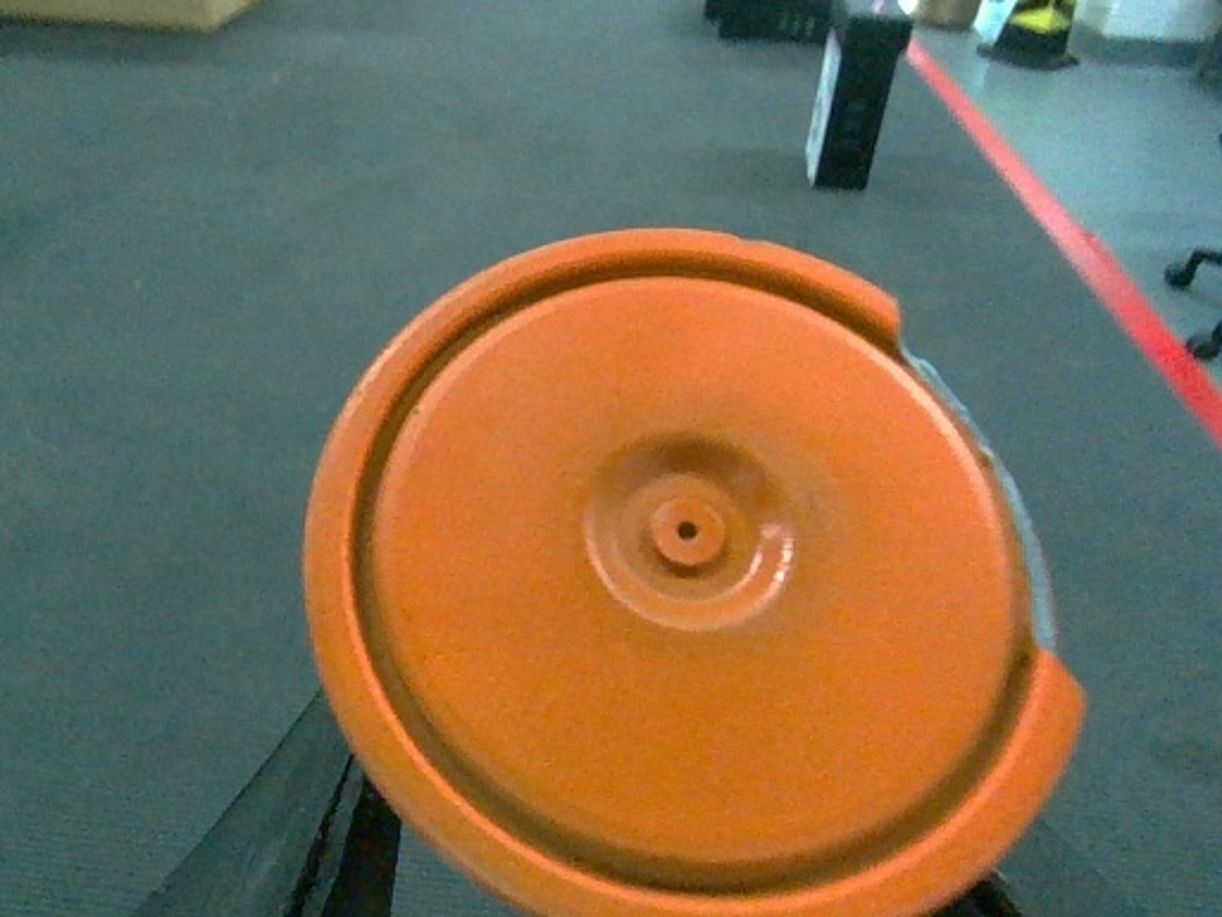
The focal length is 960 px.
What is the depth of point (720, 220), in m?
0.714
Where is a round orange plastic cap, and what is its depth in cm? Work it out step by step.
Position in the image: (665, 579)
Edge pixels: (365, 764), (985, 454)
Span in pixels = sqrt((985 - 365)**2 + (764 - 454)**2) = 693 px
Actual span ~ 4.8 cm
Distance from the camera = focal length * actual span / span in pixels = 960 * 4.8 / 693 = 6.6 cm
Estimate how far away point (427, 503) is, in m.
0.066
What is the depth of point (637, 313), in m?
0.067
